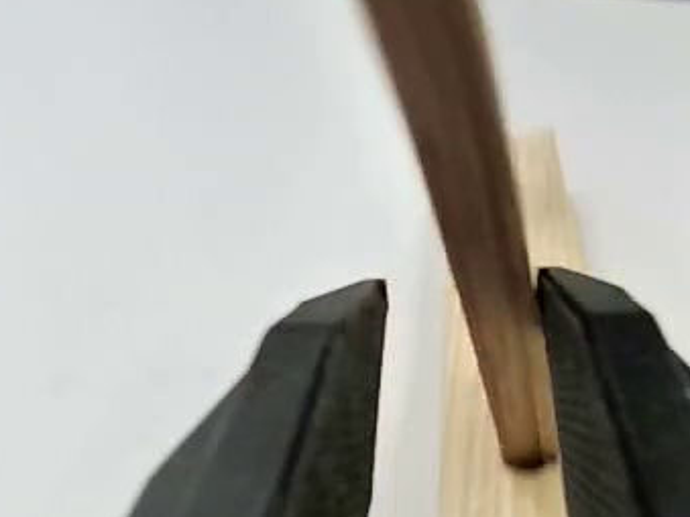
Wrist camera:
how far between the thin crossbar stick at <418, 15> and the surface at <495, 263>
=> 3.8cm
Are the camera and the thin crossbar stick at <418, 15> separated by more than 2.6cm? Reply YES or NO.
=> YES
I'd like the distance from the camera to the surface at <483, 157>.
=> 7.4cm
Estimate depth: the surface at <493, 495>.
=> 12.4cm
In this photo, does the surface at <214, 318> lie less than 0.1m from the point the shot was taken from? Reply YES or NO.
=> NO
